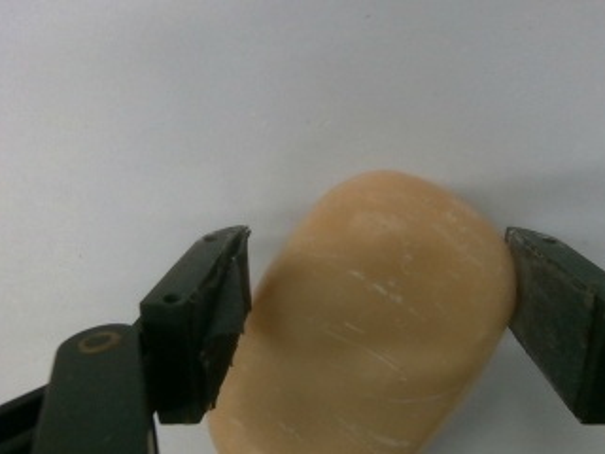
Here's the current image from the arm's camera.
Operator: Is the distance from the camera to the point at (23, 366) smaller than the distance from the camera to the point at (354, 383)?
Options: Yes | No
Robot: No
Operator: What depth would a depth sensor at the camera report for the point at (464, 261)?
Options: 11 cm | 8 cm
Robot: 8 cm
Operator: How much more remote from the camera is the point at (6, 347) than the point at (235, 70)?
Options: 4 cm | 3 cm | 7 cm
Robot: 4 cm
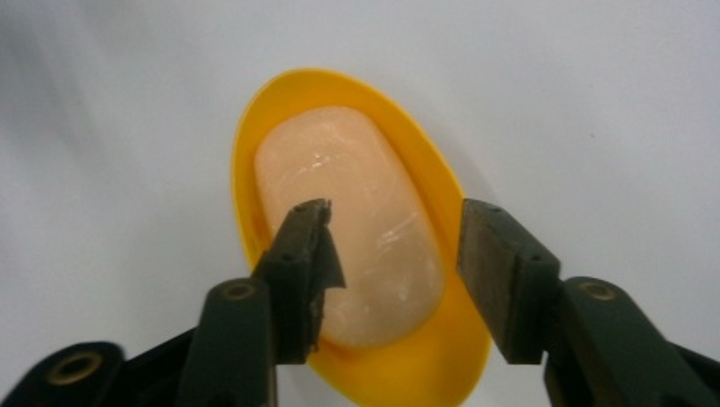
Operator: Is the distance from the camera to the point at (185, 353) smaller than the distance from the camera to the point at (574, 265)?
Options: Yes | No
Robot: Yes
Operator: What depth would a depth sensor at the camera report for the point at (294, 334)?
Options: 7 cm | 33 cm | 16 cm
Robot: 7 cm
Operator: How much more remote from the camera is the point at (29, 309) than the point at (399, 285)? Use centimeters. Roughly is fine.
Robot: 4 cm.
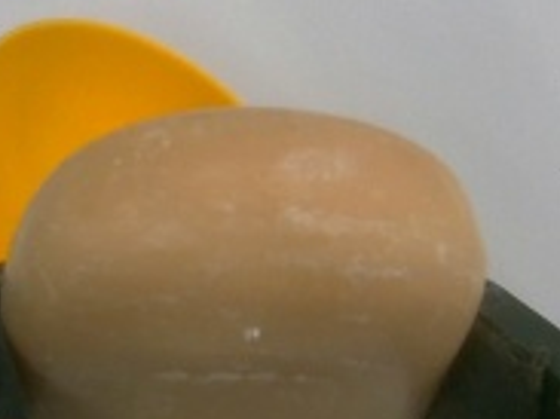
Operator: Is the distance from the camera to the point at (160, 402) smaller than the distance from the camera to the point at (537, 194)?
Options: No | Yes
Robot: Yes
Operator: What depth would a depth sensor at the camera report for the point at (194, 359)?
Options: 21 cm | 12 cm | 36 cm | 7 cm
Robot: 7 cm
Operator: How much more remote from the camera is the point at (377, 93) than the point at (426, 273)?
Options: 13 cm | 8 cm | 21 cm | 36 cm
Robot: 13 cm
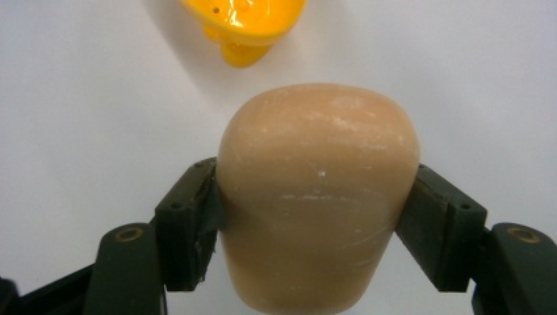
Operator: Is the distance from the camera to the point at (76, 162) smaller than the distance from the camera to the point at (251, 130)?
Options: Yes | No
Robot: No
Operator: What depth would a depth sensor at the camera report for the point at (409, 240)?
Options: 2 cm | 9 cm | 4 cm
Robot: 9 cm
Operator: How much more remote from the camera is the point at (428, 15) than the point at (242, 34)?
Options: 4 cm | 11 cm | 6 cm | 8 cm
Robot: 6 cm
